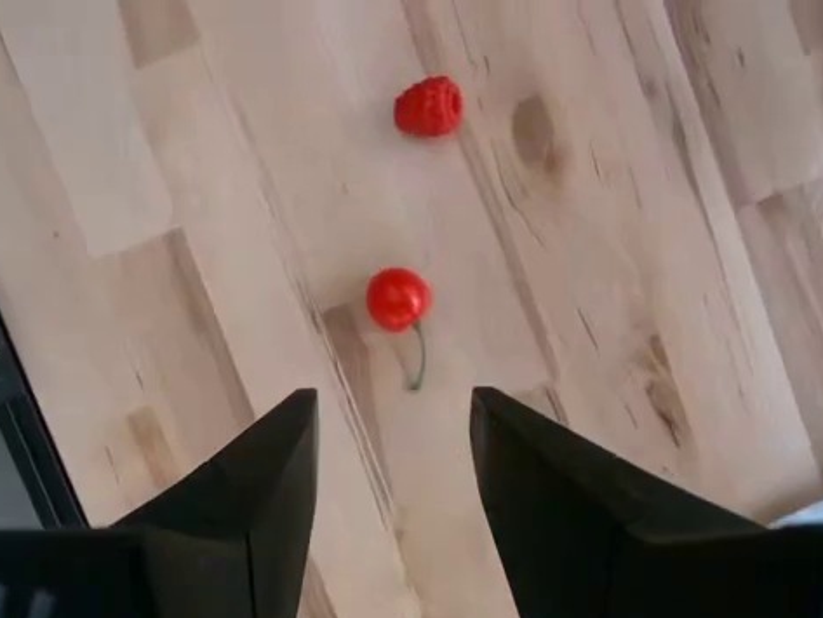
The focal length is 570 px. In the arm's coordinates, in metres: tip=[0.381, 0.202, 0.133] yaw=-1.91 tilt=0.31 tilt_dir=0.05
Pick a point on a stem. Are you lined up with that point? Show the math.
Stem: at (420, 357)
Spot straight below the gripper: (412, 335)
Offset right in the picture ≈ 0.002 m
Offset up in the picture ≈ -0.010 m
Picture right, in the arm's axes = (cos(yaw), sin(yaw)) = (cos(-1.91), sin(-1.91)) = (-0.333, -0.943)
Picture up, in the arm's axes = (-sin(yaw), cos(yaw)) = (0.943, -0.333)
Move = offset right × picture right + offset up × picture up = 0.002 × (-0.333, -0.943) + (-0.010) × (0.943, -0.333) = (-0.010, 0.001) m
Target = tip + move = (0.381, 0.202) + (-0.010, 0.001) = (0.371, 0.203) m
Distance to move = √((-0.010)² + 0.001²) = 0.010 m
Lined up (within 0.02 m)? 0.010 < 0.02, so yes
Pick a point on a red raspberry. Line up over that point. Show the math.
Red raspberry: at (428, 105)
Spot straight below the gripper: (412, 335)
Offset right in the picture ≈ 0.005 m
Offset up in the picture ≈ 0.091 m
Picture right, in the arm's axes = (cos(yaw), sin(yaw)) = (cos(-1.91), sin(-1.91)) = (-0.333, -0.943)
Picture up, in the arm's axes = (-sin(yaw), cos(yaw)) = (0.943, -0.333)
Move = offset right × picture right + offset up × picture up = 0.005 × (-0.333, -0.943) + 0.091 × (0.943, -0.333) = (0.084, -0.035) m
Target = tip + move = (0.381, 0.202) + (0.084, -0.035) = (0.465, 0.167) m
Distance to move = √(0.084² + (-0.035)²) = 0.091 m
Lined up before the move (within 0.02 m)? 0.091 ≥ 0.02, so no
